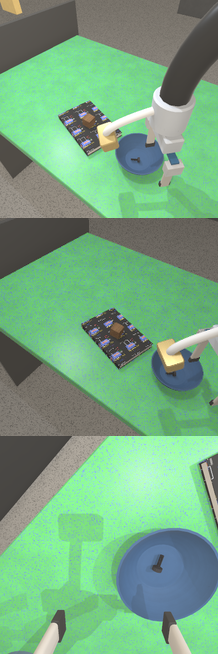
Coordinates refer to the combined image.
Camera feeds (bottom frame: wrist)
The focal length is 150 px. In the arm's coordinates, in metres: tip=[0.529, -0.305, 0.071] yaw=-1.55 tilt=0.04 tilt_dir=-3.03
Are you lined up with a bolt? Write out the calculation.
Bolt: at (157, 566)
Going straight down, the gripper lands at: (115, 574)
Offset right in the picture ≈ 0.060 m
Offset up in the picture ≈ 0.022 m
Picture right, in the arm's axes = (cos(yaw), sin(yaw)) = (cos(-1.55), sin(-1.55)) = (0.021, -1.000)
Picture up, in the arm's axes = (-sin(yaw), cos(yaw)) = (1.000, 0.021)
Move = offset right × picture right + offset up × picture up = 0.060 × (0.021, -1.000) + 0.022 × (1.000, 0.021) = (0.023, -0.060) m
Target = tip + move = (0.529, -0.305) + (0.023, -0.060) = (0.552, -0.365) m
Distance to move = √(0.023² + (-0.060)²) = 0.064 m
Lined up (within 0.02 m)? 0.064 ≥ 0.02, so no
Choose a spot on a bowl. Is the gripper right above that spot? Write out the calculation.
Bowl: at (177, 578)
Going straight down, the gripper lands at: (115, 574)
Offset right in the picture ≈ 0.096 m
Offset up in the picture ≈ -0.002 m
Picture right, in the arm's axes = (cos(yaw), sin(yaw)) = (cos(-1.55), sin(-1.55)) = (0.021, -1.000)
Picture up, in the arm's axes = (-sin(yaw), cos(yaw)) = (1.000, 0.021)
Move = offset right × picture right + offset up × picture up = 0.096 × (0.021, -1.000) + (-0.002) × (1.000, 0.021) = (0.000, -0.096) m
Target = tip + move = (0.529, -0.305) + (0.000, -0.096) = (0.529, -0.401) m
Distance to move = √(0.000² + (-0.096)²) = 0.096 m
Lined up (within 0.02 m)? 0.096 ≥ 0.02, so no
